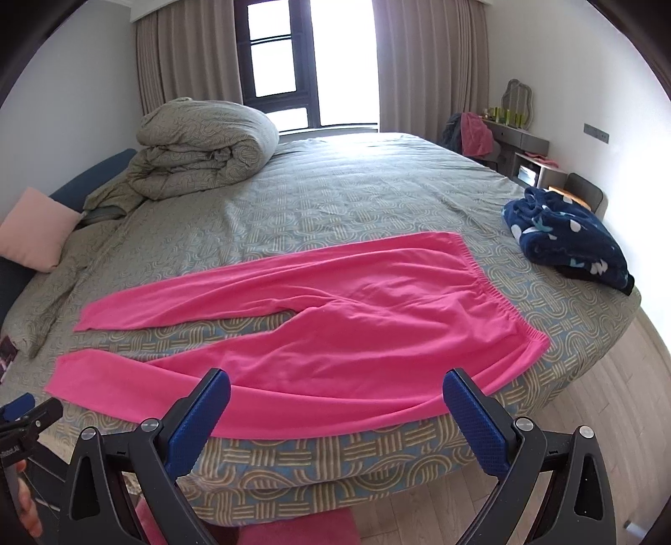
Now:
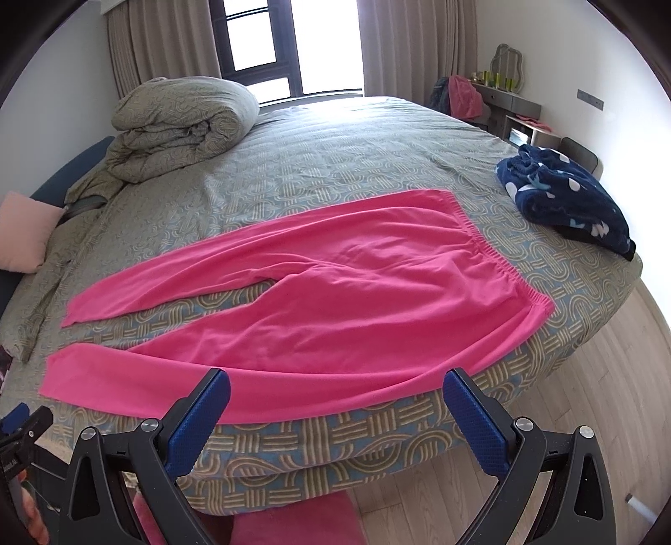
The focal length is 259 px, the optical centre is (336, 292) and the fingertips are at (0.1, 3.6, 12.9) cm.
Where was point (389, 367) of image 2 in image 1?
[398, 395]
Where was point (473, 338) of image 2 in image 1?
[474, 371]
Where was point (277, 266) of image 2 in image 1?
[297, 299]
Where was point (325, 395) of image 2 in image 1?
[338, 417]
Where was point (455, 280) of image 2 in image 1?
[460, 318]
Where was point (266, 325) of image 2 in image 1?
[286, 352]
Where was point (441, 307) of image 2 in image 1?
[446, 343]
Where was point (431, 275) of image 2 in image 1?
[438, 314]
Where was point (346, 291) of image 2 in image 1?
[361, 326]
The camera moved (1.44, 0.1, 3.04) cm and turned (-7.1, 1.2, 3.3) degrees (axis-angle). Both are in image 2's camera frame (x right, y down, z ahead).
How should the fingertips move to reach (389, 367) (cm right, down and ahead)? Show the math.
In image 1: (398, 395)
Lens distortion: too large to triangulate
Depth ≈ 24.3 cm
Right of the camera ≈ 5.2 cm
Down from the camera ≈ 7.4 cm
From the fingertips = (right, down, depth) - fingertips = (5.2, 7.4, 24.3) - (0.1, 3.6, 12.9) = (5.1, 3.8, 11.4) cm
Is that point where the fingertips would close? no
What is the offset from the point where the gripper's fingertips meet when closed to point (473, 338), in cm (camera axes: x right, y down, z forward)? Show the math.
In image 1: (474, 371)
Lens distortion: too large to triangulate
Depth ≈ 24.8 cm
Right of the camera ≈ 14.8 cm
Down from the camera ≈ 4.9 cm
From the fingertips = (right, down, depth) - fingertips = (14.8, 4.9, 24.8) - (0.1, 3.6, 12.9) = (14.7, 1.3, 11.9) cm
Is that point where the fingertips would close? no
